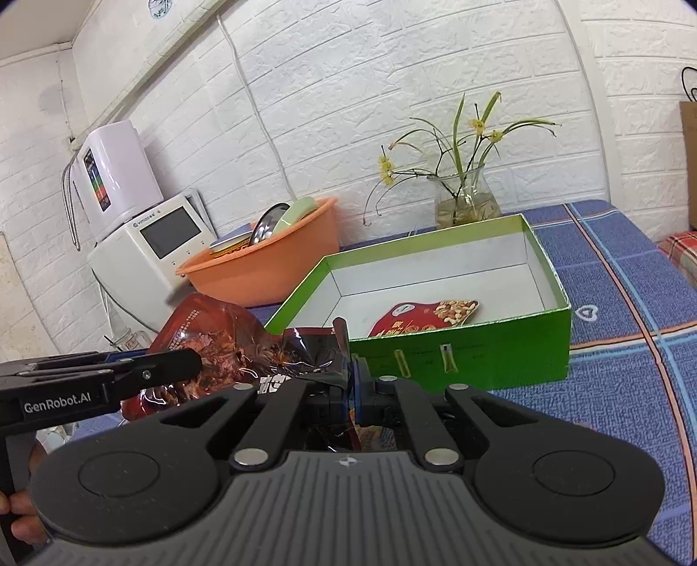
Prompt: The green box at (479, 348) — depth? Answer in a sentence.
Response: The camera is 21.4cm from the green box at (479, 348).

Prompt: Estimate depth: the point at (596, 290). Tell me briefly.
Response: About 27.4cm from the camera.

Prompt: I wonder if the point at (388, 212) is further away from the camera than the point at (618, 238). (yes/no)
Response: Yes

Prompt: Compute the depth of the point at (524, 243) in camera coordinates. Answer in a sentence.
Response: Its depth is about 36.0cm.

